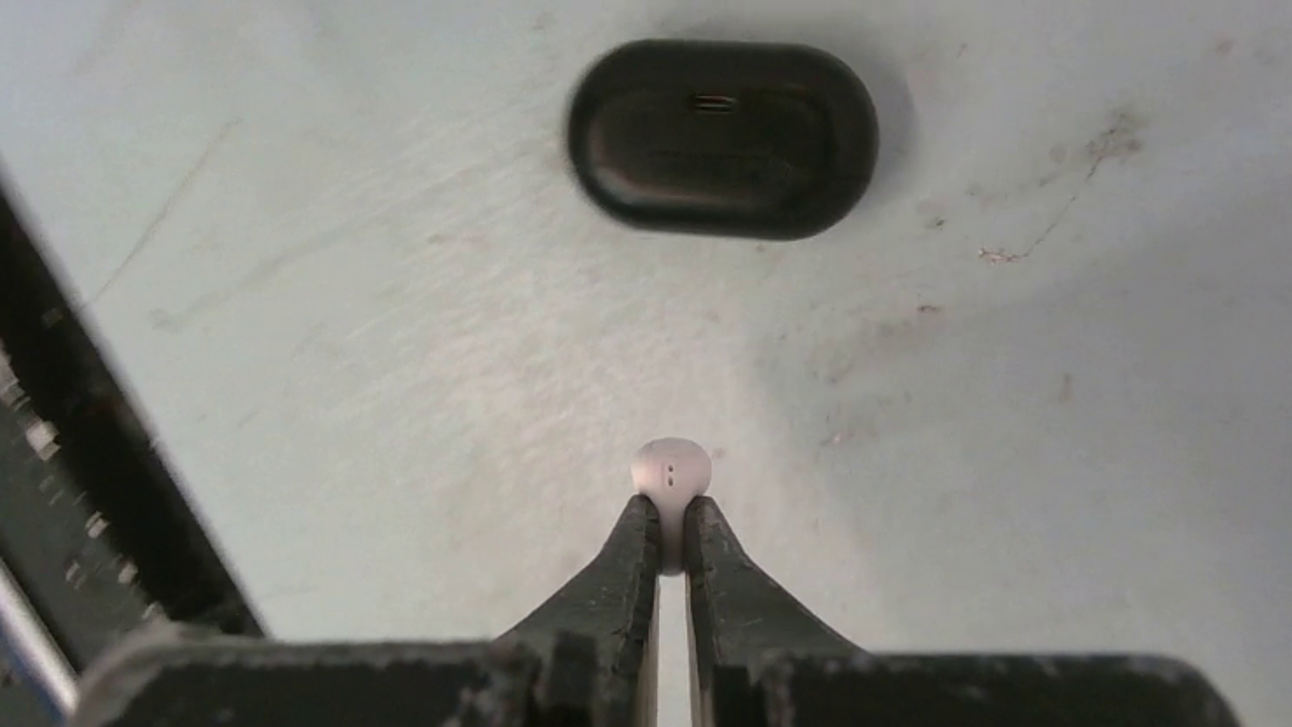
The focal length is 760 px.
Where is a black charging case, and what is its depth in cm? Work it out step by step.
Location: (722, 131)
Edges: (569, 132), (876, 146)
Size in pixels = √((876 − 569)² + (146 − 132)²) = 307 px
Actual size ≈ 6.4 cm
Depth = focal length × actual size / size in pixels = 760 × 6.4 / 307 = 15.8 cm
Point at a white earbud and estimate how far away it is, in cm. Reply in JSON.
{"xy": [672, 462], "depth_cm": 14.3}
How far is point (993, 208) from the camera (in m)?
0.168
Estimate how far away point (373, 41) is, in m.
0.180
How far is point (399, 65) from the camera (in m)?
0.180
